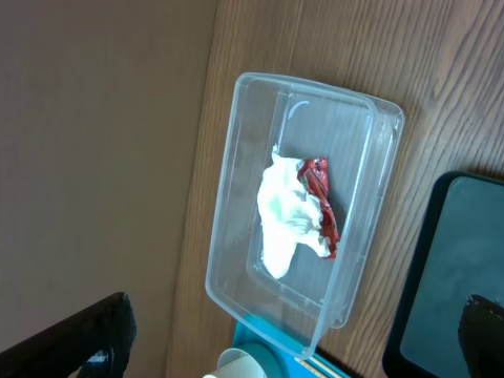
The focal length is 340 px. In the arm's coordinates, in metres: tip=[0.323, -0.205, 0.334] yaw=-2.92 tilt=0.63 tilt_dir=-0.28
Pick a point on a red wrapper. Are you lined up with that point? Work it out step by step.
Red wrapper: pixel (313, 173)
Going straight down, the gripper lands at: (461, 183)
Error right in the picture: about -0.184 m
Error up in the picture: about 0.001 m
Picture right, in the arm's axes = (cos(yaw), sin(yaw)) = (cos(-2.92), sin(-2.92)) = (-0.976, -0.220)
Picture up, in the arm's axes = (-sin(yaw), cos(yaw)) = (0.220, -0.976)
Move = error right * picture right + error up * picture up = -0.184 * (-0.976, -0.220) + 0.001 * (0.220, -0.976) = (0.180, 0.040) m
Goal = tip + move = (0.323, -0.205) + (0.180, 0.040) = (0.503, -0.165) m
Length of the move = sqrt(0.180^2 + 0.040^2) = 0.184 m
Lined up (within 0.02 m)? 0.184 >= 0.02, so no
